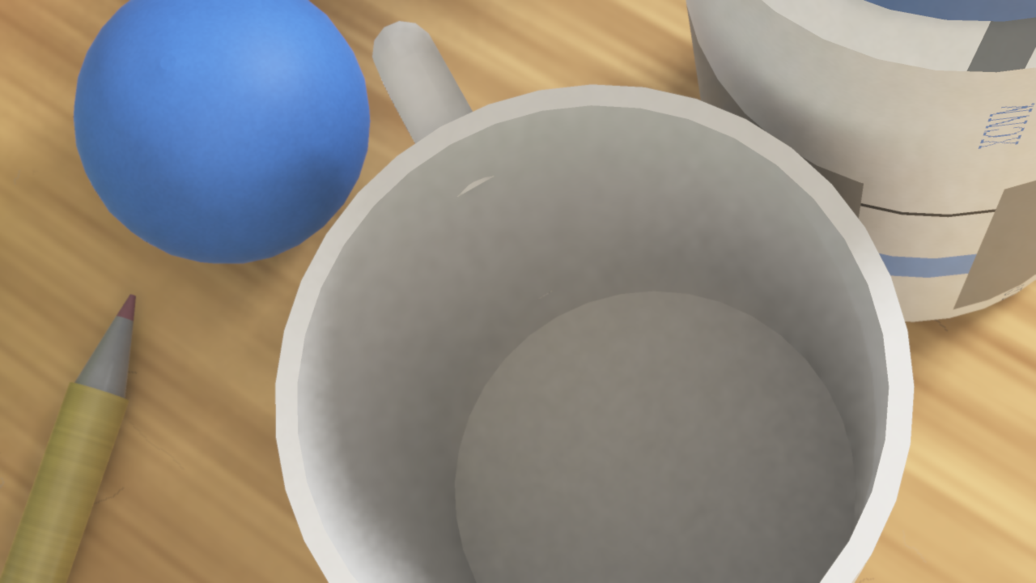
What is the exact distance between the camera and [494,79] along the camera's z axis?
0.323 m

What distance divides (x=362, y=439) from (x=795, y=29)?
0.308 ft

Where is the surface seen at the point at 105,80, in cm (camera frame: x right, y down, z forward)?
(-7.5, -3.8, 27.8)

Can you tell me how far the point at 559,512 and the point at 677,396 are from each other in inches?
1.26

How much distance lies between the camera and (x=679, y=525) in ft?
0.951

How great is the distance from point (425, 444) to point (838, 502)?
78mm

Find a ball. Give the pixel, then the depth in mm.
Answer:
[222, 124], 272 mm

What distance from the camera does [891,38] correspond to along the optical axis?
0.174 metres

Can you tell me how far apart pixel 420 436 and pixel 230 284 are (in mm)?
73

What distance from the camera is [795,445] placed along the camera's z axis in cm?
29.0

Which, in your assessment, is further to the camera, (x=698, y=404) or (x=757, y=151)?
(x=698, y=404)

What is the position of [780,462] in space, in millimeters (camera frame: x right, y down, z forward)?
(50, 32, 289)

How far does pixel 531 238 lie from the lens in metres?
0.256

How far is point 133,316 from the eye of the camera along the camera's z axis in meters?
0.317

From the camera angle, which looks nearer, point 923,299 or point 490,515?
point 923,299

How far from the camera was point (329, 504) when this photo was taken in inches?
8.12

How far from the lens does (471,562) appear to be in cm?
29.5

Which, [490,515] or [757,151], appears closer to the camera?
[757,151]
